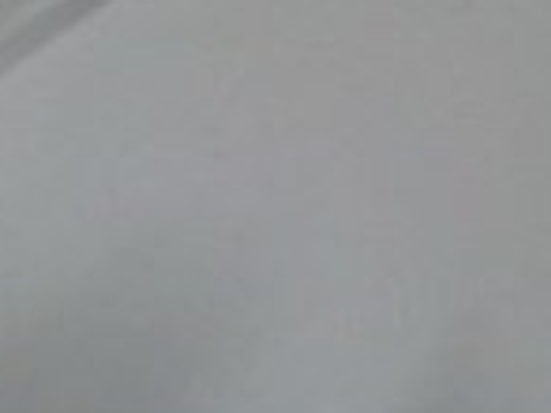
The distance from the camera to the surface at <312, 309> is 6.7in.
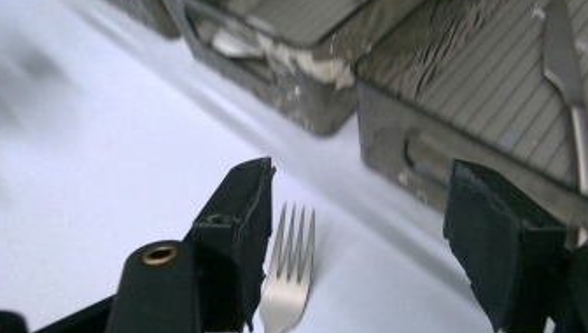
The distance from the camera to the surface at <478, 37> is 10.5in.
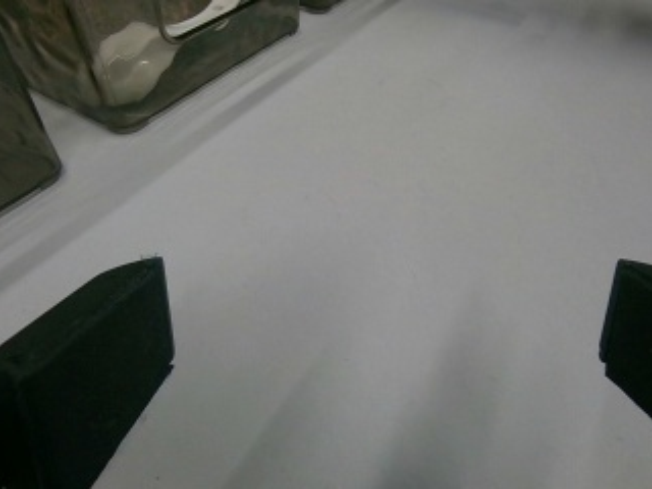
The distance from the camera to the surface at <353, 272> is 6.6in.
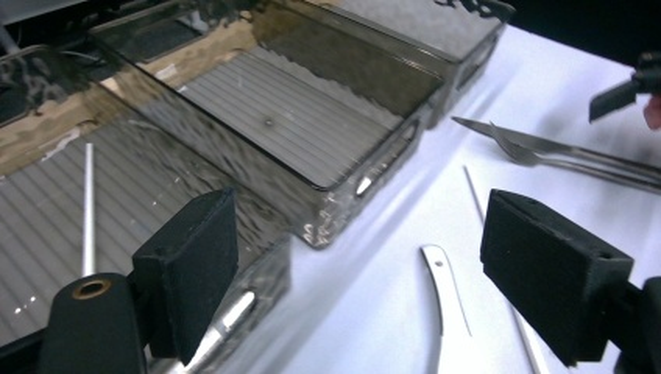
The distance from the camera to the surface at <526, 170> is 12.5in.
